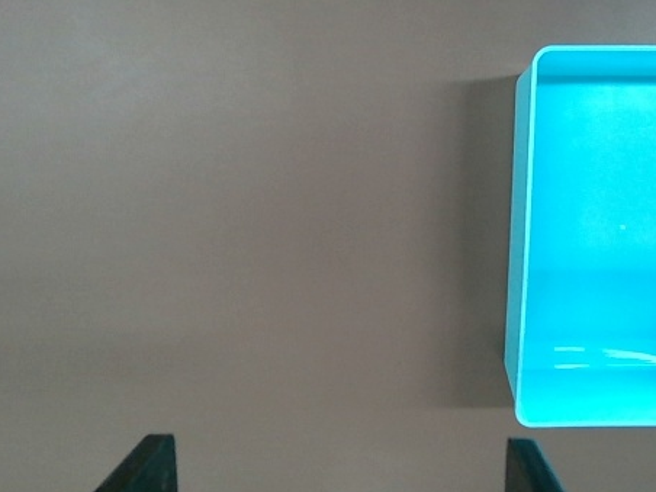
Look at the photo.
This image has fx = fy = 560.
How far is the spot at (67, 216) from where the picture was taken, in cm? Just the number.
59.3
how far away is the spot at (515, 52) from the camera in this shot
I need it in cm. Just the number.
51.4
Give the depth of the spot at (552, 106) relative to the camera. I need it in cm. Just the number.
51.8
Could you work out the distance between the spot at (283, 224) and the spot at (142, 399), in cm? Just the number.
24.8
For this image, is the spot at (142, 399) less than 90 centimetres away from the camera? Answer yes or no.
yes
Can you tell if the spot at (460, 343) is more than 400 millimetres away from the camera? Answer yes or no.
yes
